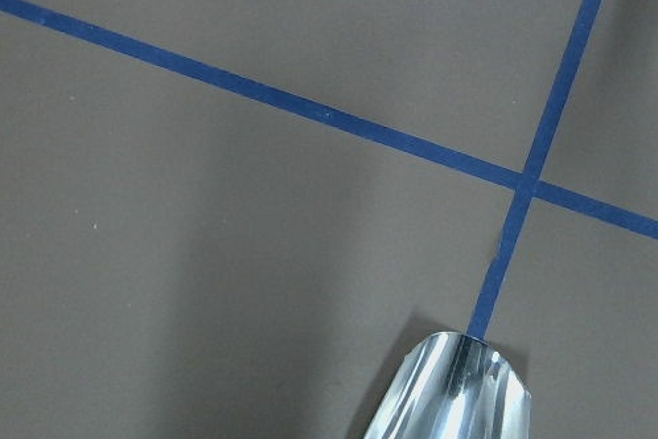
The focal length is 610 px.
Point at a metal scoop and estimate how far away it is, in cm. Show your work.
Location: (456, 398)
Edge pixels: (387, 392), (527, 392)
Apparent size = 527 − 387 = 140 px
Physical size ≈ 7.4 cm
Depth = focal length × physical size ÷ apparent size = 610 × 7.4 ÷ 140 = 32.2 cm
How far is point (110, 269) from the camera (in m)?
0.339
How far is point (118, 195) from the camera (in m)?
0.340
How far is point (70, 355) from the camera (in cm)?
33.8
